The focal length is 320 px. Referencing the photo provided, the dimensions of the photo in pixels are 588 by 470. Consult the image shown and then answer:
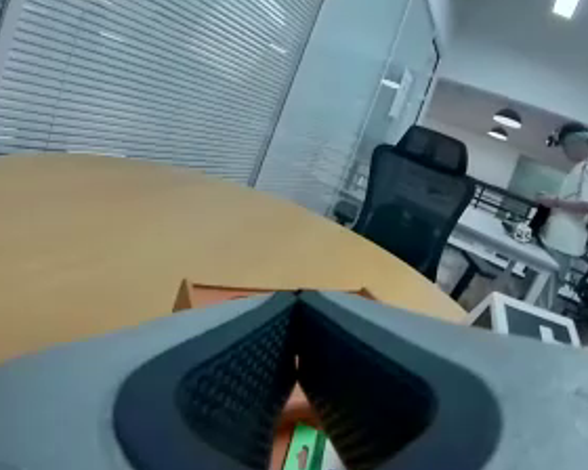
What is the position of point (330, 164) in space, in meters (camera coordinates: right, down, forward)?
(0.255, -0.478, 2.145)

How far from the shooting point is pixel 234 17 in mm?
898

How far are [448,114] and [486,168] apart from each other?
3.539 feet

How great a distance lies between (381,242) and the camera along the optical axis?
5.041 feet

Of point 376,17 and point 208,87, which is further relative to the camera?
point 376,17

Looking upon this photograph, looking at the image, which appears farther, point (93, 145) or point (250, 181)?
point (250, 181)

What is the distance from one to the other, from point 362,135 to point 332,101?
748 mm

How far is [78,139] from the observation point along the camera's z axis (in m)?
0.747

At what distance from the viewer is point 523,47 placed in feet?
10.266

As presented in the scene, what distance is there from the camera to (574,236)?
1.697 metres

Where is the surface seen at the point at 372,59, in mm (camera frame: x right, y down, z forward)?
(551, -1180, 1896)

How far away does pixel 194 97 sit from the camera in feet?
3.192

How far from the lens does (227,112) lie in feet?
3.708

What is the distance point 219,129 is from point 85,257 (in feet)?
2.852

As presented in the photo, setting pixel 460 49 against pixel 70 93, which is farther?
pixel 460 49

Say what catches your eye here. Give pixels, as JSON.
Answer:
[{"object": "package", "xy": [303, 462]}]

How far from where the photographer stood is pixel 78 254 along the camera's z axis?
395 mm

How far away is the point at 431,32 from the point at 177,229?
3532 millimetres
